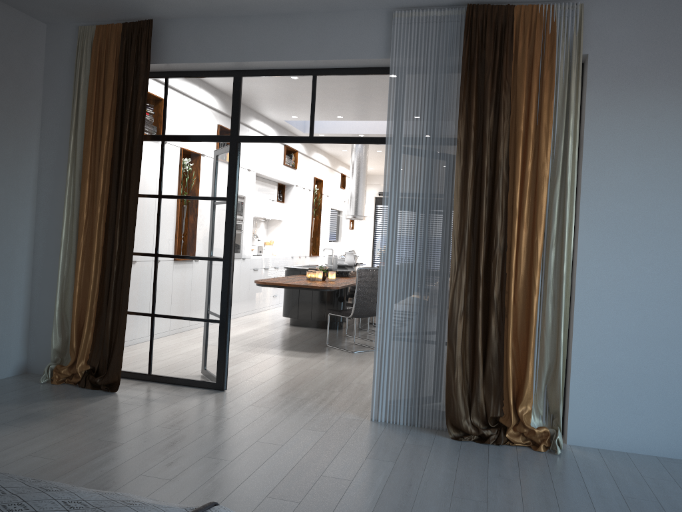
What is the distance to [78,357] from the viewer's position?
4.84m

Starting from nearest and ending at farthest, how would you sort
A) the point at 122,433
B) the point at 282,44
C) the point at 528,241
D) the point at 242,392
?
the point at 122,433 → the point at 528,241 → the point at 282,44 → the point at 242,392

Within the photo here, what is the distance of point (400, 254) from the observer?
14.2 ft

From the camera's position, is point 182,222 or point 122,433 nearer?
point 122,433

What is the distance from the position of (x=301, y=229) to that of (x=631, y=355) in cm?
889

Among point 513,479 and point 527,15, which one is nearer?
point 513,479

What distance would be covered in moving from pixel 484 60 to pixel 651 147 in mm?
1272

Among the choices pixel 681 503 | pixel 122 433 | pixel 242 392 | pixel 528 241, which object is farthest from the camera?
pixel 242 392

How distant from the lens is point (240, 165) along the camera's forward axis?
9.28 m

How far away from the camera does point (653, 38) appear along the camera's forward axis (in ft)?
13.1

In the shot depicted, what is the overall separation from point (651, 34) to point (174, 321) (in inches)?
167

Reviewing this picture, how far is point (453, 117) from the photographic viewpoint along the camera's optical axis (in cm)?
428

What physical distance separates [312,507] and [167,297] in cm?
273

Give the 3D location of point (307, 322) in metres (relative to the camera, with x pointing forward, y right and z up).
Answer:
(8.88, -0.51, -1.23)

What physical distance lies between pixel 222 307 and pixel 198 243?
584 millimetres

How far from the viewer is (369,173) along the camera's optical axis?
17057 mm

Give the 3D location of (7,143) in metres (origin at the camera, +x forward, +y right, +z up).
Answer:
(4.88, -2.75, 0.80)

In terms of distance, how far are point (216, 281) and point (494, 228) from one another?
2.35 m

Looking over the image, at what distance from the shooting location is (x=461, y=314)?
13.4ft

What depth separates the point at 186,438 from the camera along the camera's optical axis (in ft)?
12.4

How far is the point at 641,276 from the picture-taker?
13.1 ft

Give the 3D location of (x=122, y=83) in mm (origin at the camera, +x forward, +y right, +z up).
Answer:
(4910, -1814, 1309)

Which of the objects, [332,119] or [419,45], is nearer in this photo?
[419,45]
